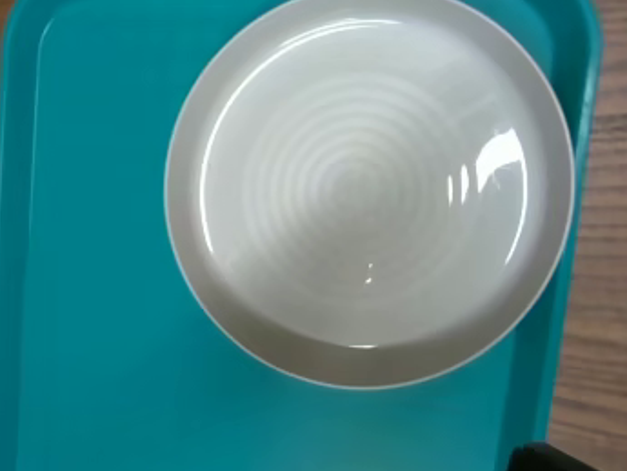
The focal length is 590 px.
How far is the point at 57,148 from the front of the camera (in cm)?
33.2

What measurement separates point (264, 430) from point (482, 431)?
11.0 centimetres

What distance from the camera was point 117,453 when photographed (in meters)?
0.334

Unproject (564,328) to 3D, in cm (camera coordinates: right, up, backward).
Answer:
(11.4, -4.3, -29.0)

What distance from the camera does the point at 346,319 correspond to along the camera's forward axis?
29.9 cm

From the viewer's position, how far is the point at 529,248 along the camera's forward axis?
28.2cm

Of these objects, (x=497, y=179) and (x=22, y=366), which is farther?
(x=22, y=366)

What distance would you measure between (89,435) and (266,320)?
0.138m

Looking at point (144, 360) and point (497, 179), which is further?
point (144, 360)

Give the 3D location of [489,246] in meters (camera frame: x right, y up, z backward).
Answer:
(0.080, -0.005, -0.287)

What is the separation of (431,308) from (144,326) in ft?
0.515

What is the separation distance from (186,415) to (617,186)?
0.243 m

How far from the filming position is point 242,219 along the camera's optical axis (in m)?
0.307

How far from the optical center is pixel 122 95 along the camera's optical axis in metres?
0.323

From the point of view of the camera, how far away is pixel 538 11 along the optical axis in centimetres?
28.2

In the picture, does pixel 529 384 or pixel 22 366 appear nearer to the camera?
pixel 529 384

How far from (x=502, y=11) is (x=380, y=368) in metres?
0.174

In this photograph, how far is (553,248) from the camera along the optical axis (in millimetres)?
272

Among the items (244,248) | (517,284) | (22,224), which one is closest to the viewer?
(517,284)

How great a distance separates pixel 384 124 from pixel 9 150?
213 mm

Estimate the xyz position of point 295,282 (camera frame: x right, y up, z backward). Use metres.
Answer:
(-0.010, -0.024, -0.304)

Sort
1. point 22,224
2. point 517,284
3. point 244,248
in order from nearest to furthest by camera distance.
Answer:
point 517,284
point 244,248
point 22,224

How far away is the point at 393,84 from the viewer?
29.1 cm
